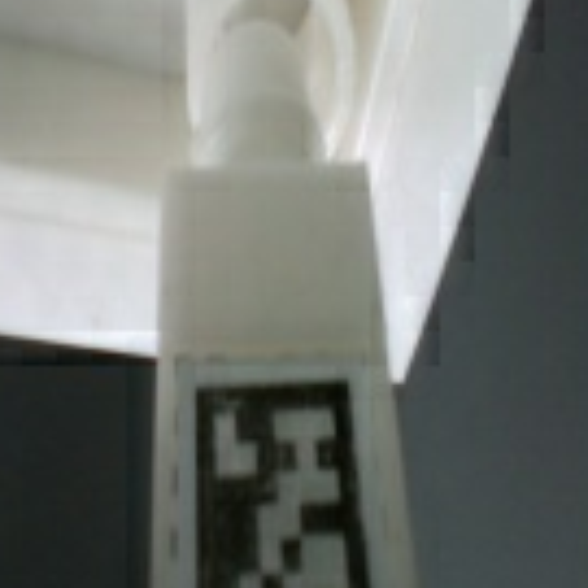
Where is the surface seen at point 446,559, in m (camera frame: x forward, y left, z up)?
(0.246, -0.053, -0.053)

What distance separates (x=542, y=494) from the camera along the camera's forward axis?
238 mm

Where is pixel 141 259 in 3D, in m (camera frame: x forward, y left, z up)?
(0.146, 0.033, 0.004)

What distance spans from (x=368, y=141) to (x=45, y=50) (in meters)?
0.07

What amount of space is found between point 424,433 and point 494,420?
0.071ft

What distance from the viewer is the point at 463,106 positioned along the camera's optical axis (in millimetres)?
142

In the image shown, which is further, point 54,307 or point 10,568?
point 10,568

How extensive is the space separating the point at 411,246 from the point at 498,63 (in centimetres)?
2.9

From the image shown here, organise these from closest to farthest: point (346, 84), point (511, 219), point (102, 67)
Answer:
point (346, 84) → point (102, 67) → point (511, 219)

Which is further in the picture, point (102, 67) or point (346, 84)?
point (102, 67)

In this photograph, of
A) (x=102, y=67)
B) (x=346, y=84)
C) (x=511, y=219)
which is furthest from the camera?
(x=511, y=219)

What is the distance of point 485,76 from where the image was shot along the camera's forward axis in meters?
0.14

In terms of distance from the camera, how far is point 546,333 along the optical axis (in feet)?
0.69

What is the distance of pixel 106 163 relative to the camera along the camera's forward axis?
0.471 feet

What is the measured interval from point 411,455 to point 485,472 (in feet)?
0.09

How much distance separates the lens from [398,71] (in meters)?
0.14

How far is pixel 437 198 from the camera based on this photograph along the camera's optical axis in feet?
0.49

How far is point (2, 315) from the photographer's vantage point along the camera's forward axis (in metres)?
0.15

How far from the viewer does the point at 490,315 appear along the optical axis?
0.20 metres

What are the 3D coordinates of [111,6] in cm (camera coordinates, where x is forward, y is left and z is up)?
(15.2, 4.1, 3.6)

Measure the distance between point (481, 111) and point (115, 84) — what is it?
0.08 meters

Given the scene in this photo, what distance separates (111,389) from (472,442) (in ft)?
0.37

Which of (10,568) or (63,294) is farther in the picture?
(10,568)
